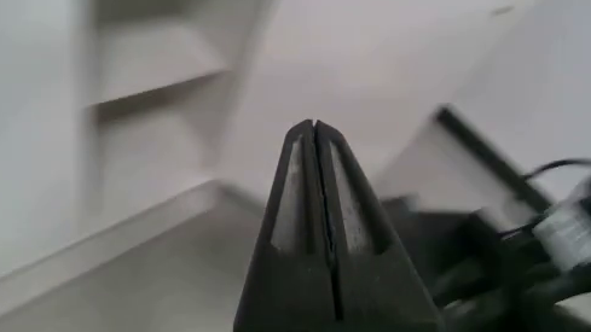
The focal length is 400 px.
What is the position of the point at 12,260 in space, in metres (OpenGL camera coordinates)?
(-0.226, -0.076, -0.308)

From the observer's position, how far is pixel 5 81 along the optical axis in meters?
0.209

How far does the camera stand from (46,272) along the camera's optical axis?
1.162 ft

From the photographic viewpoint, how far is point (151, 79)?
30.5cm

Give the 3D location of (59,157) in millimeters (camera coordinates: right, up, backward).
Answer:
(-167, 6, -272)

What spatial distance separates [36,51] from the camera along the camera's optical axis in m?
0.213

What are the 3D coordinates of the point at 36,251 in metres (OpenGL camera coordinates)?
(-0.217, -0.072, -0.324)

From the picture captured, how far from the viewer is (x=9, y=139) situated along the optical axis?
233 mm

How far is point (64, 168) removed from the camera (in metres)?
0.283

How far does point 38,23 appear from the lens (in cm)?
20.4

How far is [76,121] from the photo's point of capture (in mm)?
265

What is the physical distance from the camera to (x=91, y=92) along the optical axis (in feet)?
0.859
